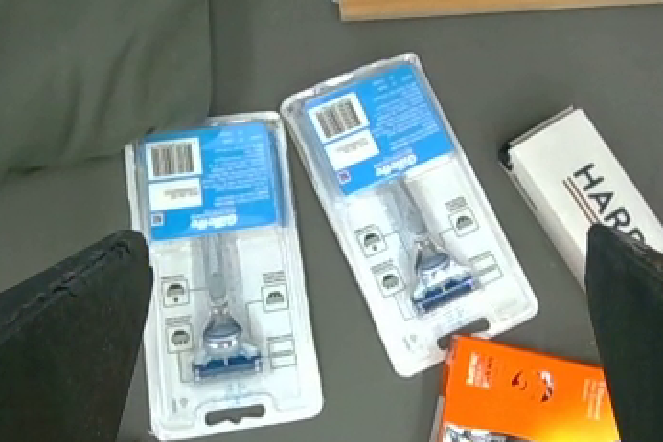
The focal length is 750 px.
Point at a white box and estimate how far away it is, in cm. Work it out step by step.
Location: (562, 163)
Edges: (548, 236), (631, 180)
Size in the image = √((631 - 548)² + (236 - 180)²) = 100 px
Actual size ≈ 6.4 cm
Distance from the camera = focal length × actual size / size in the image = 750 × 6.4 / 100 = 48.0 cm
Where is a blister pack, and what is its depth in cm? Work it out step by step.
Location: (420, 236)
Edges: (339, 242), (473, 176)
Size in the image = √((473 - 339)² + (242 - 176)²) = 149 px
Actual size ≈ 10.1 cm
Distance from the camera = focal length × actual size / size in the image = 750 × 10.1 / 149 = 50.8 cm
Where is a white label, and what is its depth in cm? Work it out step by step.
Location: (169, 196)
Edges: (150, 198), (200, 191)
Size in the image = √((200 - 150)² + (198 - 191)²) = 50 px
Actual size ≈ 3.1 cm
Distance from the camera = focal length × actual size / size in the image = 750 × 3.1 / 50 = 46.5 cm
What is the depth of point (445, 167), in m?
0.507
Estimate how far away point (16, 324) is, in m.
0.096
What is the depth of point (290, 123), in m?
0.501
